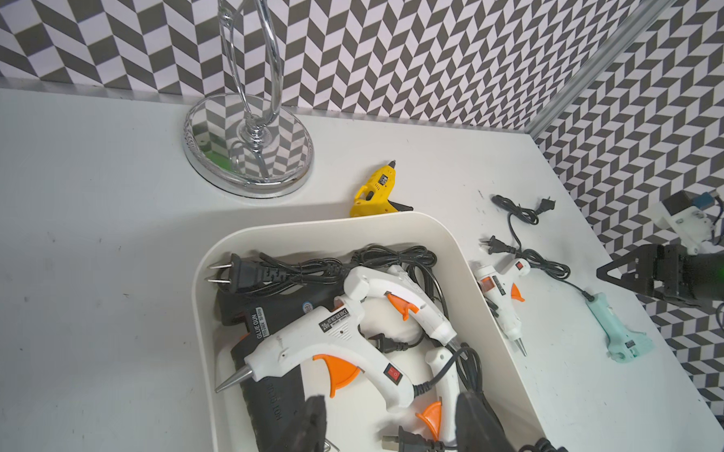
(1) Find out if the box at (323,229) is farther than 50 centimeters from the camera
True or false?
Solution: false
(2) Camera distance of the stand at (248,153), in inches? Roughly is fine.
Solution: approximately 14 inches
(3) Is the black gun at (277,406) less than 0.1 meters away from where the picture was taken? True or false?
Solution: false
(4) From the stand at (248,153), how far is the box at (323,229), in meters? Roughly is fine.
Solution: approximately 0.16 meters
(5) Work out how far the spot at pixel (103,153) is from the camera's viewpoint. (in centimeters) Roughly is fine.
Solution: approximately 31 centimeters
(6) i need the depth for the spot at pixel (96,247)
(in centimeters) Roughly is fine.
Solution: approximately 26 centimeters
